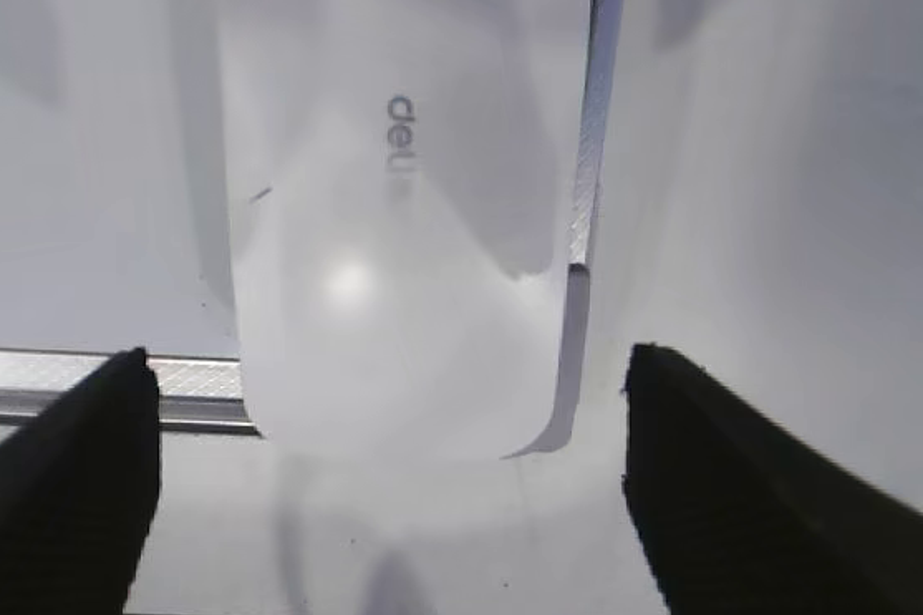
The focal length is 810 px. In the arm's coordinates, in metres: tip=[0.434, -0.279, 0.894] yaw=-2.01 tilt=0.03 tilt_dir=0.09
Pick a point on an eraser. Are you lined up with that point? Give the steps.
Eraser: pixel (393, 242)
Going straight down, the gripper lands at: (387, 263)
Error right in the image ~ 0.001 m
Error up in the image ~ 0.004 m
Image right, in the arm's axes = (cos(yaw), sin(yaw)) = (cos(-2.01), sin(-2.01)) = (-0.425, -0.905)
Image up, in the arm's axes = (-sin(yaw), cos(yaw)) = (0.905, -0.425)
Move = error right * image right + error up * image up = 0.001 * (-0.425, -0.905) + 0.004 * (0.905, -0.425) = (0.003, -0.003) m
Target = tip + move = (0.434, -0.279) + (0.003, -0.003) = (0.437, -0.282) m
Distance to move = sqrt(0.003**2 + (-0.003)**2) = 0.004 m
Lined up (within 0.02 m)? 0.004 < 0.02, so yes
